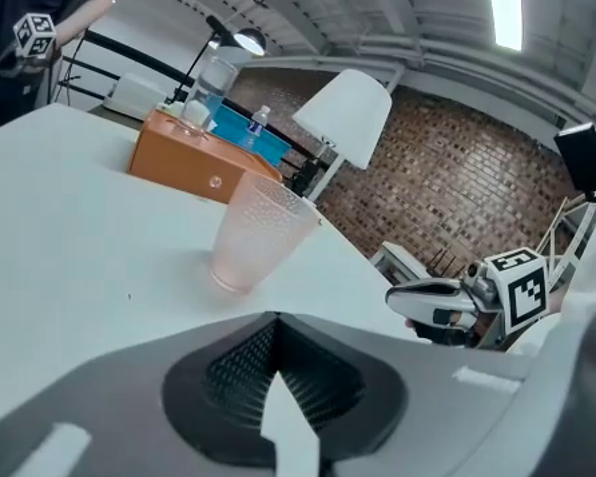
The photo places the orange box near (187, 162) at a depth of 24.3 centimetres.
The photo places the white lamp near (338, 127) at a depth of 36.6 centimetres.
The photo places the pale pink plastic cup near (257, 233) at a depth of 15.0 centimetres.
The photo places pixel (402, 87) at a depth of 203.0 centimetres.
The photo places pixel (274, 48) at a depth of 370.7 centimetres.
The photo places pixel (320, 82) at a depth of 288.6 centimetres.
